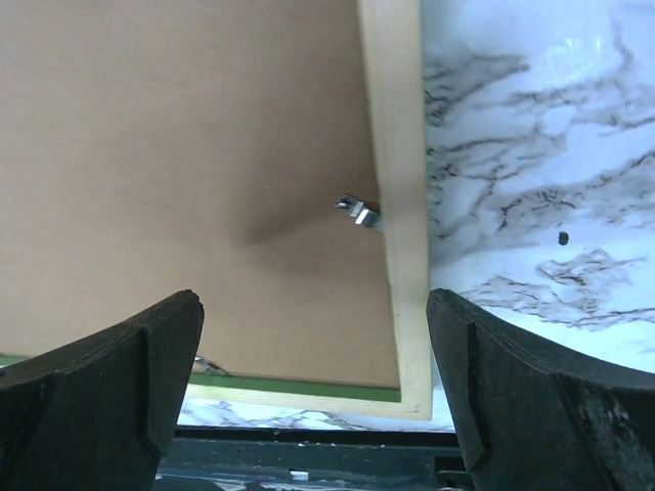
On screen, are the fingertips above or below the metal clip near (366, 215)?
below

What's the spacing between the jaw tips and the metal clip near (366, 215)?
3.7cm

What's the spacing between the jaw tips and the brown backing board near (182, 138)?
7.5cm

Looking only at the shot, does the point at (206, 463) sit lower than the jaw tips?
yes

